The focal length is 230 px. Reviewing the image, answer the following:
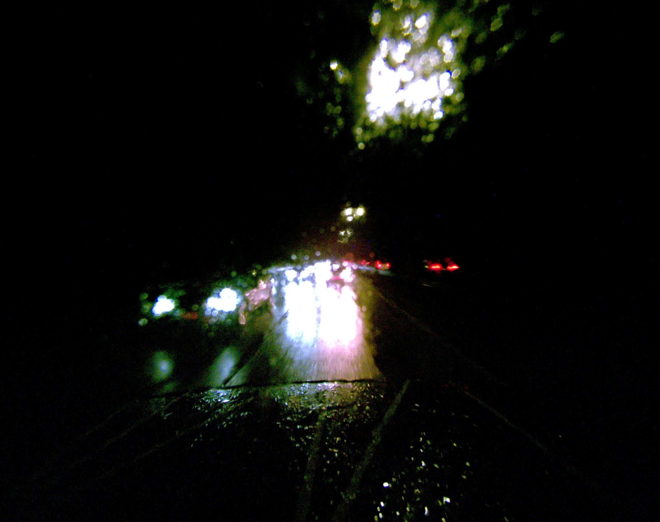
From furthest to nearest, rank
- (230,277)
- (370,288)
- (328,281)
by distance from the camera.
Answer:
(328,281) → (370,288) → (230,277)

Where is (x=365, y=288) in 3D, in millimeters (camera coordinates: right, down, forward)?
(1975, 1447, 13572)

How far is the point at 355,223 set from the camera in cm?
4118

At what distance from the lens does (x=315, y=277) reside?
23.8 metres

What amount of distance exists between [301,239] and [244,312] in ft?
184

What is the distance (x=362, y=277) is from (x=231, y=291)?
15.9 metres

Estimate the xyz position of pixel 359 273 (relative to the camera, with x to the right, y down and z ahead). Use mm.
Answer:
(3239, 1156, 26297)

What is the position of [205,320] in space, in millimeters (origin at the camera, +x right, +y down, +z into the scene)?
(-2724, 1220, 5004)

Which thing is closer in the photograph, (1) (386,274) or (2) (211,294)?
(2) (211,294)

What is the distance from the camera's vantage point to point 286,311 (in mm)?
8071

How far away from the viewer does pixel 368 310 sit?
772cm

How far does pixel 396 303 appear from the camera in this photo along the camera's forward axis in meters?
8.71

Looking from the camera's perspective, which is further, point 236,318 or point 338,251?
point 338,251

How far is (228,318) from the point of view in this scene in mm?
5188

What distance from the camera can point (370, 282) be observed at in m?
16.3

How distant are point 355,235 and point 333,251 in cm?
2578

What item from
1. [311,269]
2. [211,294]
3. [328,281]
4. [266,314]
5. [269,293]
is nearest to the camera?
[211,294]

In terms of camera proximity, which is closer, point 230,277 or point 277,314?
point 230,277

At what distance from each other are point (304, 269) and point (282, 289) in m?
5.36

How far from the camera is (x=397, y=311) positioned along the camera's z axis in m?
7.36

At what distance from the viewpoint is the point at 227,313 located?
531cm

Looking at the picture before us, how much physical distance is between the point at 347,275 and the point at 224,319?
11.7 m

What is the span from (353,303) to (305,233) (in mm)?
56529
